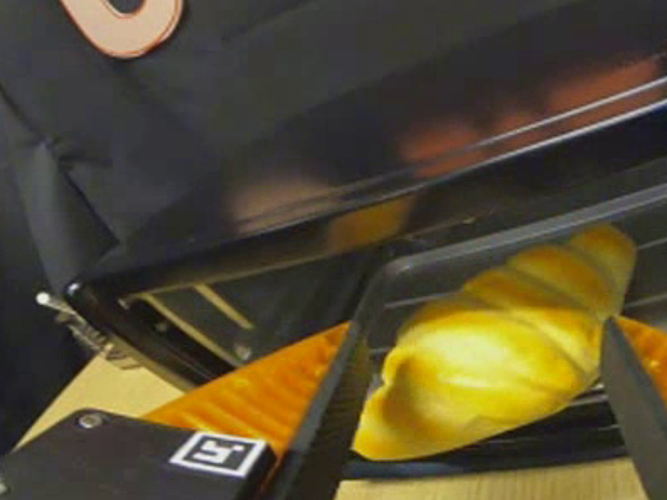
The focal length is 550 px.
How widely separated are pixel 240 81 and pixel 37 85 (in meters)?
0.469

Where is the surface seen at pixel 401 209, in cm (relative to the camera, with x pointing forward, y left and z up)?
(14.2, -1.8, 1.2)

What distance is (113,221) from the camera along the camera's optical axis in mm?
1128

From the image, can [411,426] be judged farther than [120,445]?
Yes

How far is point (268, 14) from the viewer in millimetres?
705

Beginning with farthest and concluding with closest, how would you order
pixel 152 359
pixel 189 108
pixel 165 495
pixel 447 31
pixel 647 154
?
pixel 189 108 > pixel 447 31 > pixel 152 359 > pixel 647 154 > pixel 165 495

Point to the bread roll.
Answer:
[499, 335]

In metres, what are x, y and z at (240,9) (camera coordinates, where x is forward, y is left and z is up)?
(0.713, 0.151, 0.379)

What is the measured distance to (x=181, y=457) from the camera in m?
0.081

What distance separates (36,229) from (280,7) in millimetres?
719

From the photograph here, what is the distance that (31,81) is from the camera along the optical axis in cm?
92.8

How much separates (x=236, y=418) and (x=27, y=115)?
111.9 centimetres

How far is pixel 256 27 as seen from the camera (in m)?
0.726

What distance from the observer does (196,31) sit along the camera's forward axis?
2.497 ft

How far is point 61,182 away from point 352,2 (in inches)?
29.63

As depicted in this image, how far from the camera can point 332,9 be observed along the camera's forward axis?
2.198ft

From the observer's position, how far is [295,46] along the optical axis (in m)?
0.728

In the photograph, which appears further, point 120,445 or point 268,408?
point 268,408
